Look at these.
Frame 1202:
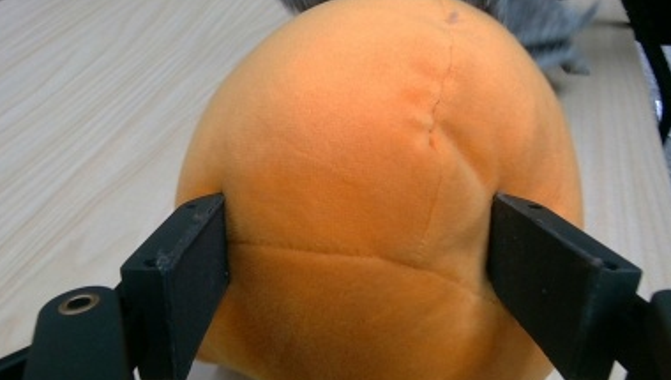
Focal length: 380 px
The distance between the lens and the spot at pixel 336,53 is 8.5 cm.
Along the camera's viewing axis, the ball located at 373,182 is 8.0 cm out.
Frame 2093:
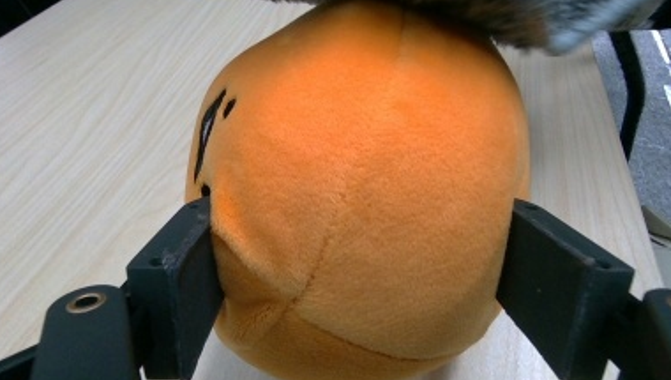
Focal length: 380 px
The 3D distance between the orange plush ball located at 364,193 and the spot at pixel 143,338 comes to 4.5 cm.
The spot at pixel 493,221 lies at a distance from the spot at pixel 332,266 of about 3.3 cm.
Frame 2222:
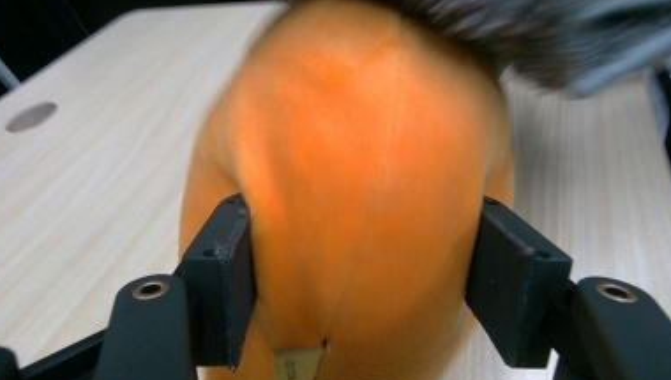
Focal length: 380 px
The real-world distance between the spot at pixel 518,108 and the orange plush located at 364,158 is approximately 21.3 cm.
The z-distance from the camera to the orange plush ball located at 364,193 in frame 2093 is 6.7 cm.
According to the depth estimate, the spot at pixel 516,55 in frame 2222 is 10.5 cm from the camera.
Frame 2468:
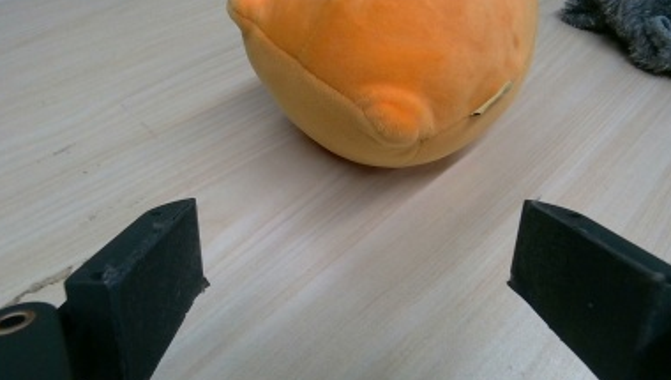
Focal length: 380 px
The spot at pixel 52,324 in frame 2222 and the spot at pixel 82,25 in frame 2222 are 149.9 cm apart.
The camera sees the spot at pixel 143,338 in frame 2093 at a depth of 6.4 cm.
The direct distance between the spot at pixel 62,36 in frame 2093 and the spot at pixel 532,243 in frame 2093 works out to 50.7 cm.
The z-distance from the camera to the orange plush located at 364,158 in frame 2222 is 9.1 cm.
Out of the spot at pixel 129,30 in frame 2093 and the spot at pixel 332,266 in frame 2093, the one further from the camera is the spot at pixel 129,30 in frame 2093.
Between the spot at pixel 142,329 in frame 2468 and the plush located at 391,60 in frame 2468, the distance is 11.7 cm.
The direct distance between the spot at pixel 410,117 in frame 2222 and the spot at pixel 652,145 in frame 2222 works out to 20.4 cm.
